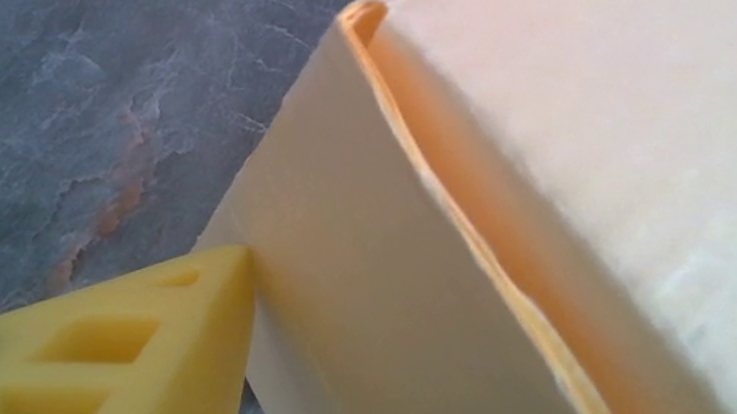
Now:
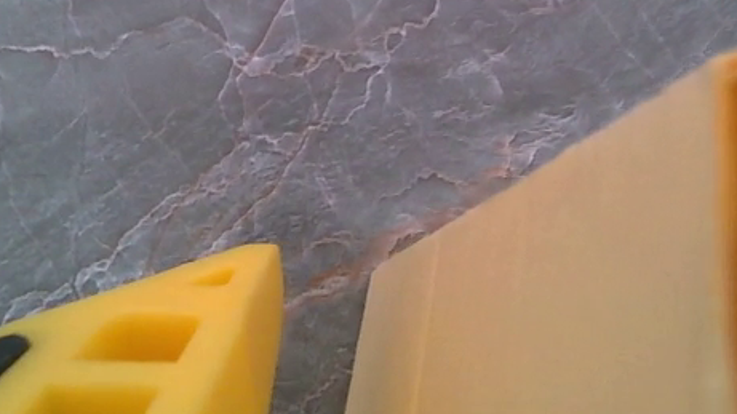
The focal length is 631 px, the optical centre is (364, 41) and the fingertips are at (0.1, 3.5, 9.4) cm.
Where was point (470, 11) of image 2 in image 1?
[23, 5]
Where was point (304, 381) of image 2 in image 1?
out of view
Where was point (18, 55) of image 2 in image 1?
out of view
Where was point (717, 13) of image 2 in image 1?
out of view
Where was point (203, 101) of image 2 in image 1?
out of view
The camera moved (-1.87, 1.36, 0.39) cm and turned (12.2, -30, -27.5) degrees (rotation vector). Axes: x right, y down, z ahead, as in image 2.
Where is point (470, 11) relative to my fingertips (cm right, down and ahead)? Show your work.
Same point in image 1: (23, 5)
Lens distortion: small
Corrected for the turn = (23, 5) rotated by (-12.2, 30, 27.5) degrees = (389, 73)
Shift in x = 389 - 470 = -81 px
Pixels from centre = 389 - 364 = 25 px
Depth = (focal length * move right - pixels from centre * move ahead) / shift = (631 * (-1.87) - 25 * 0.39) / (-81) = (-1179.97 - 9.75) / (-81) = -1189.72 / (-81) = 14.7 cm
Right of the camera = (x - centre x) * depth / focal length = (470 - 364) * 14.7 / 631 = 2.5 cm
Down from the camera = (y - centre y) * depth / focal length = (11 - 41) * 14.7 / 631 = -0.7 cm
From the fingertips = (right, down, depth) - fingertips = (2.5, -0.7, 14.7) - (0.1, 3.5, 9.4) = (2.4, -4.2, 5.3) cm
Between the fingers? no
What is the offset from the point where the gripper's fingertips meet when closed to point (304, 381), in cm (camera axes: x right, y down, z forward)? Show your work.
Same point in image 1: out of view, so can't triangulate
Depth by eye: about 11.3 cm
Right of the camera = (x - centre x) * depth / focal length = (304 - 364) * 11.3 / 631 = -1.1 cm
Down from the camera = (y - centre y) * depth / focal length = (381 - 41) * 11.3 / 631 = 6.1 cm
From the fingertips = (right, down, depth) - fingertips = (-1.1, 6.1, 11.3) - (0.1, 3.5, 9.4) = (-1.2, 2.6, 1.9) cm
Between the fingers? no
